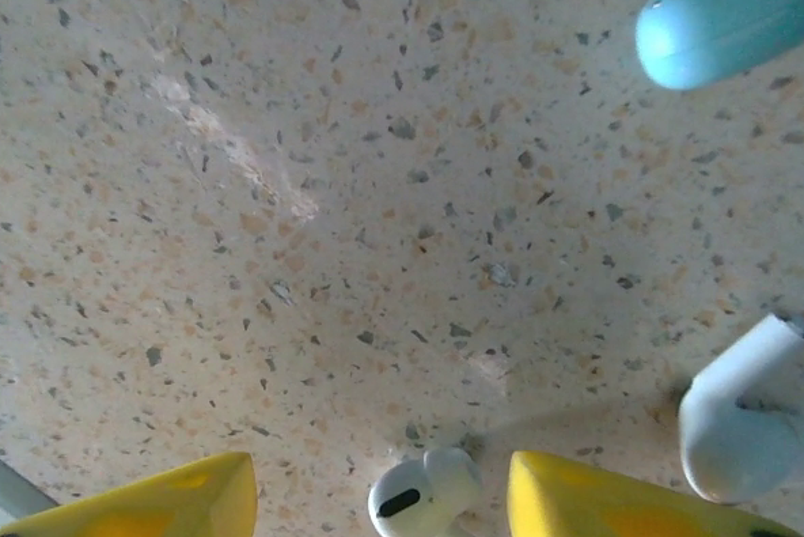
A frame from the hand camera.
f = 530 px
can u tell if the pale blue earbud at (732,14) is left or right of gripper
Answer in a sentence.
Relative to the end effector, the pale blue earbud at (732,14) falls on the right.
Is the white earbud at (423,499) left or right of the gripper, and by how much, in inches? Answer in a sentence.
To be in line with the white earbud at (423,499), the fingertips should slide 0.3 inches to the right.
vertical offset of the pale blue earbud at (732,14) from the tool axis in the tool frame, in inches? Answer in a sentence.
The up/down move of the end effector in its own frame that lines it up with the pale blue earbud at (732,14) is 2.9 inches up.
